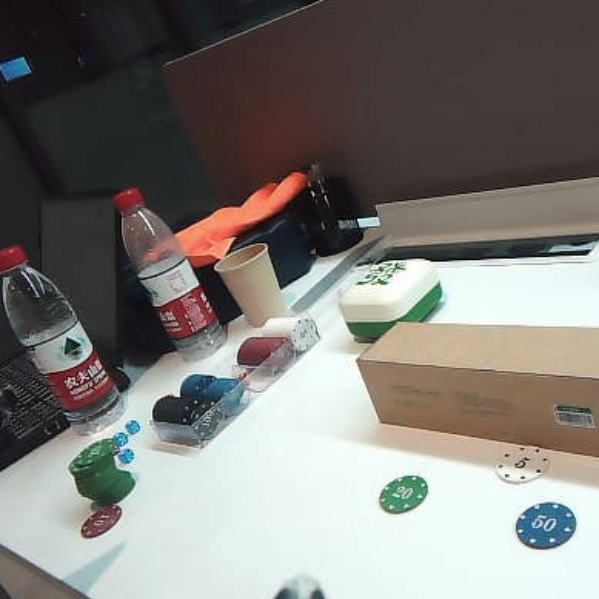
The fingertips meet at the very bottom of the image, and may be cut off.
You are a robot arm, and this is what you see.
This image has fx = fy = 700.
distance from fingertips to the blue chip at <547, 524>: 387 millimeters
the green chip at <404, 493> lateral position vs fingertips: right: 31 millimeters
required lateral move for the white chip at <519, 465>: right
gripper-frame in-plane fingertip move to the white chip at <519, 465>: right: 114 millimeters and down: 275 millimeters
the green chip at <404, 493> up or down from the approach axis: down
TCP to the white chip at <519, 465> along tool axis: 318 millimeters
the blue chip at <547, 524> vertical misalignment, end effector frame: down: 265 millimeters
